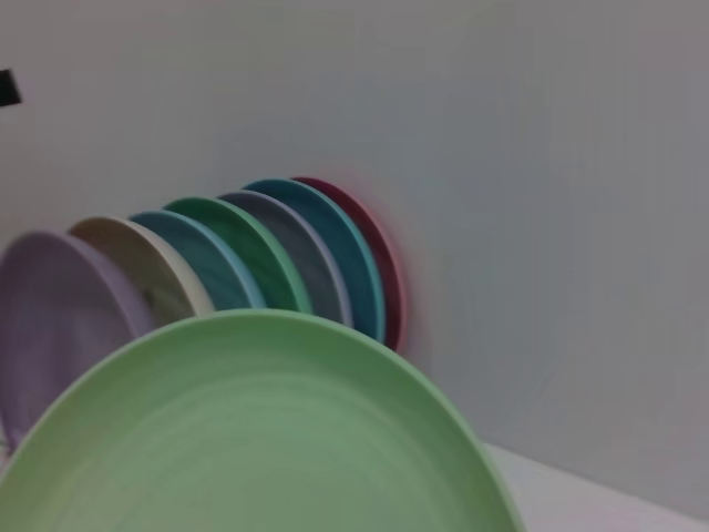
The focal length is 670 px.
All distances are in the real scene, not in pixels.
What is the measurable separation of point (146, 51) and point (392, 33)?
0.26 meters

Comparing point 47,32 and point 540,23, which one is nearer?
point 540,23

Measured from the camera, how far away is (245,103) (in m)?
0.54

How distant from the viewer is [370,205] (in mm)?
497

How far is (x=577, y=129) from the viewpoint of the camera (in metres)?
0.38

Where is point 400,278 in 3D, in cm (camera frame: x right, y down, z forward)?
(2.9, 0.8, 50.1)

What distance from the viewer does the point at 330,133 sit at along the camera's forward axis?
49.5 cm

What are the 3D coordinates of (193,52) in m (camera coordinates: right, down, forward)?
(-0.138, -0.176, 0.553)

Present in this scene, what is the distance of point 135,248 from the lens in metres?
0.38

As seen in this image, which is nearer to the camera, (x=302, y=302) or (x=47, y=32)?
(x=302, y=302)

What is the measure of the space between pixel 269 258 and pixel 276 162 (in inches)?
5.63

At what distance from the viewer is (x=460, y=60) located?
0.41 m

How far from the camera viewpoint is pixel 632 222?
1.258 feet

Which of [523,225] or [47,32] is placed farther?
[47,32]

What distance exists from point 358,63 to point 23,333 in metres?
0.27

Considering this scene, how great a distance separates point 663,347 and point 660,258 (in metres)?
0.05

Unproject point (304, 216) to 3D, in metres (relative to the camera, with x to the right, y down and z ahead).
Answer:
(-0.042, -0.037, 0.486)

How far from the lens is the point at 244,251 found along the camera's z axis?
1.413 feet

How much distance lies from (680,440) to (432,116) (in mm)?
250

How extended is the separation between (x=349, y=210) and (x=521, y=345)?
0.515 feet

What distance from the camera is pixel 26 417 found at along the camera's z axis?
42.1 cm
